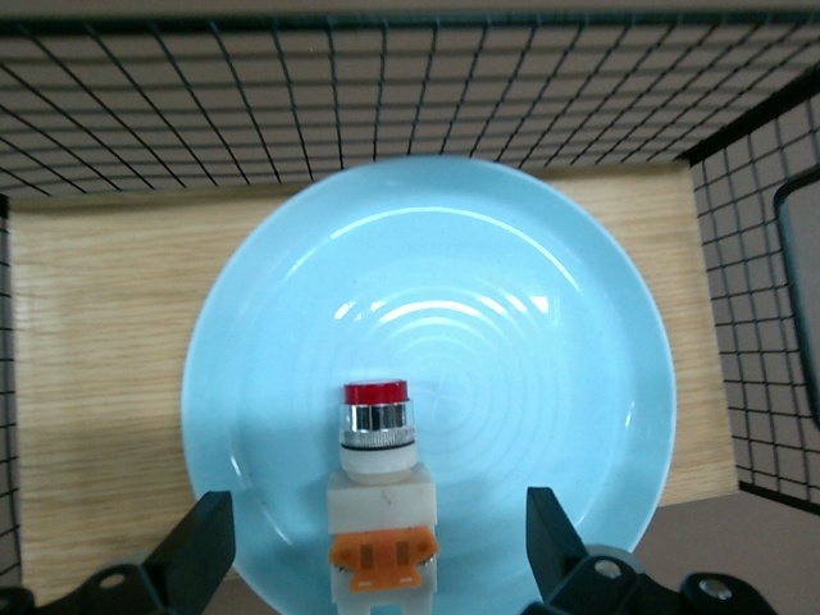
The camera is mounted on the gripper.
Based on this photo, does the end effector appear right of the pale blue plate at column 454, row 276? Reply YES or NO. NO
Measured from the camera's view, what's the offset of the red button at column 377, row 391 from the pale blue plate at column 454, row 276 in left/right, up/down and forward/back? 30 millimetres to the left / 43 millimetres down / 24 millimetres back
